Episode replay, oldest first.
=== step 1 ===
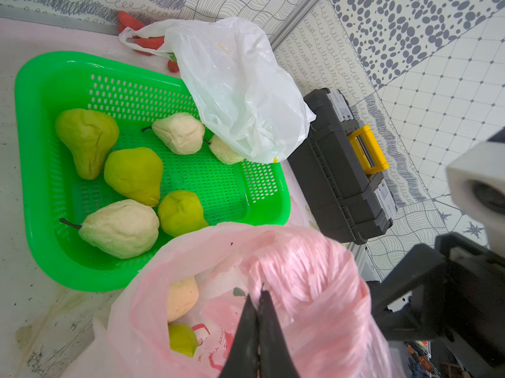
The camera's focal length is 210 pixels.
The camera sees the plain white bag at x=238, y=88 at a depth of 0.40m.
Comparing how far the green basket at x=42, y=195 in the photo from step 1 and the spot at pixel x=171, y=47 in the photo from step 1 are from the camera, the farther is the spot at pixel x=171, y=47 in the photo from step 1.
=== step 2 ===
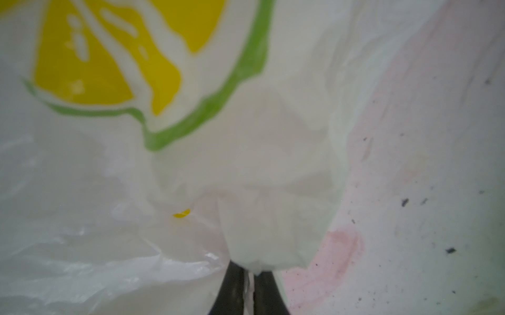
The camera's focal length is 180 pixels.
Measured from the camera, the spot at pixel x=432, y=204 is 0.10m away.
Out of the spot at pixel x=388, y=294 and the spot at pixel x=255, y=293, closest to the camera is the spot at pixel x=255, y=293.
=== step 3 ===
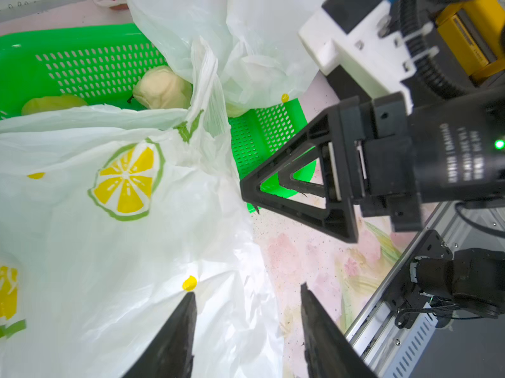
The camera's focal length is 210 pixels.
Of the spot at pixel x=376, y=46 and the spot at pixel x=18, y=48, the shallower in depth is the spot at pixel x=376, y=46.
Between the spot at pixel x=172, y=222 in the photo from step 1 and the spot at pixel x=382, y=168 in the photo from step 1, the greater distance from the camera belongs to the spot at pixel x=382, y=168 in the photo from step 1.
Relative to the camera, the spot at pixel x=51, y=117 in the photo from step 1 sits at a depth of 0.26m.
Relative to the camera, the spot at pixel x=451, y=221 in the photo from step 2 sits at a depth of 0.11m.
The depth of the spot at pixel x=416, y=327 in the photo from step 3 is 0.41m.
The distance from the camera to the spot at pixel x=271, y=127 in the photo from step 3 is 0.37m.
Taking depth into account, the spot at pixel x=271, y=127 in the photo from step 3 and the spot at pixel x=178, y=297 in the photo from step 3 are 0.27m apart.
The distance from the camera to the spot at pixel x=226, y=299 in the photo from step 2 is 0.06m.
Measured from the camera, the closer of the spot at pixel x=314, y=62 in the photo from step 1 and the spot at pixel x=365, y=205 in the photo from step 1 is the spot at pixel x=365, y=205 in the photo from step 1.
